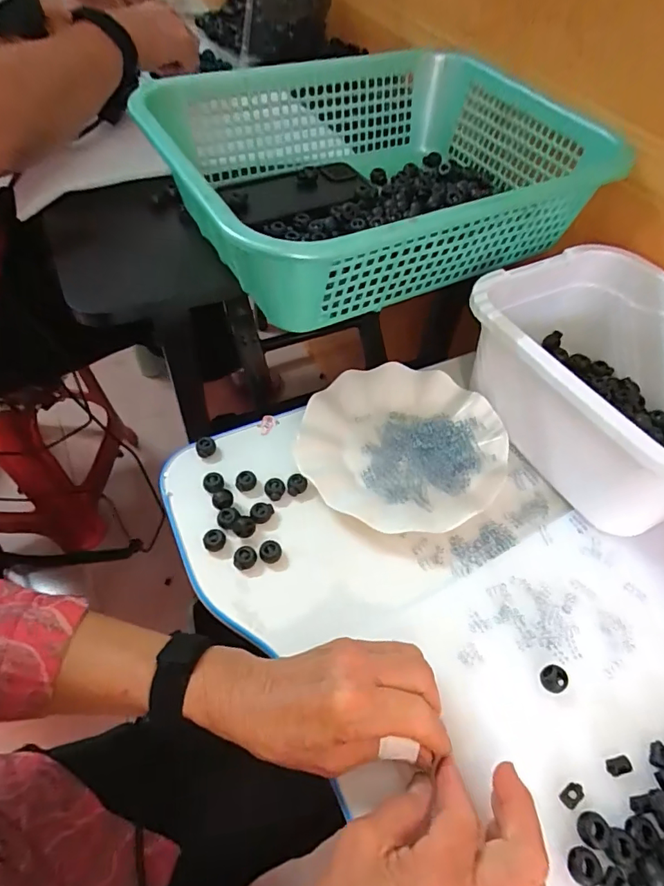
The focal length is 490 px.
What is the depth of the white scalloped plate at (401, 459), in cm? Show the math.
Edges: (294, 448), (509, 448)
True span ≈ 19.7 cm
Span in pixels = 509 - 294 = 215 px
Distance = focal length * true span / span in pixels = 490 * 19.7 / 215 = 44.9 cm
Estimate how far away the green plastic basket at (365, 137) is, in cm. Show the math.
Edges: (184, 204), (633, 153)
True span ≈ 42.7 cm
Span in pixels = sqrt((633 - 184)^2 + (204 - 153)^2) = 452 px
Distance = focal length * true span / span in pixels = 490 * 42.7 / 452 = 46.3 cm
